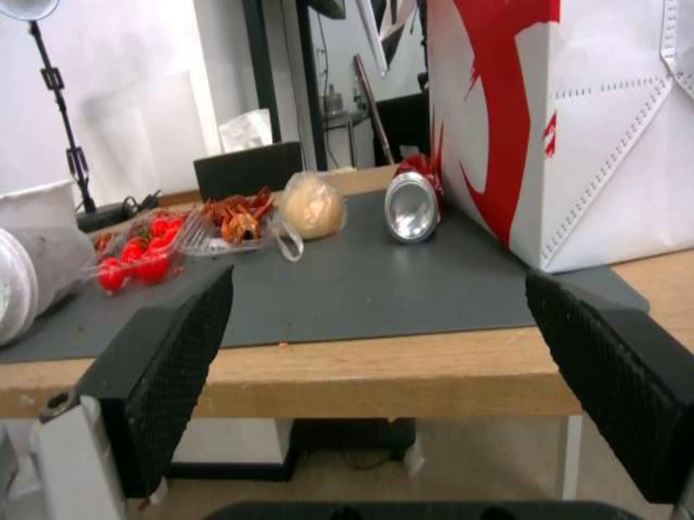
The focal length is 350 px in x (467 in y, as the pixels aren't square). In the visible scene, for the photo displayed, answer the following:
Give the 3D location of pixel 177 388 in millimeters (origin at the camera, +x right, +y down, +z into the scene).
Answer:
(-42, 24, 85)

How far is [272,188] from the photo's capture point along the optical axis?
2.580 ft

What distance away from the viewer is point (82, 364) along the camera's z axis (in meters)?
0.27

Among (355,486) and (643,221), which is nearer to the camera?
(643,221)

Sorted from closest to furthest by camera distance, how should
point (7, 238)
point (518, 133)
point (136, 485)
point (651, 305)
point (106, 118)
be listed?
point (136, 485) → point (651, 305) → point (518, 133) → point (7, 238) → point (106, 118)

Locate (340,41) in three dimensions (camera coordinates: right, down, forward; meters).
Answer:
(-0.061, -1.246, 2.664)

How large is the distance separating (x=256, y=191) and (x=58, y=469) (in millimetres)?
761

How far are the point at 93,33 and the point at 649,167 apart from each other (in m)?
1.11

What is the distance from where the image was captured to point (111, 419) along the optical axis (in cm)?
7.0

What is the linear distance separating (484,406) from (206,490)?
1287 millimetres

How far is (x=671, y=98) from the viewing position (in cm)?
22.6

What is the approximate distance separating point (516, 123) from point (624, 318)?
0.20 metres

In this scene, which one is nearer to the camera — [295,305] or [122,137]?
[295,305]

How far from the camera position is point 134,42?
2.804ft

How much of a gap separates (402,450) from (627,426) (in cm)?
119.6

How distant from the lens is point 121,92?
89.1 cm

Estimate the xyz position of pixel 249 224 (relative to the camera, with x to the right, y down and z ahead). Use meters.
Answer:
(-0.123, -0.032, 0.435)

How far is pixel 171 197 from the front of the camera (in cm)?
90.7

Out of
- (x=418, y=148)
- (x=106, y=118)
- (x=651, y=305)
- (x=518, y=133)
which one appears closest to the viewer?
(x=651, y=305)

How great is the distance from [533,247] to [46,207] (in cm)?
64.6

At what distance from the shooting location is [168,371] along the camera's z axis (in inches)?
3.22

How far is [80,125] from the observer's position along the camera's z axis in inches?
36.58
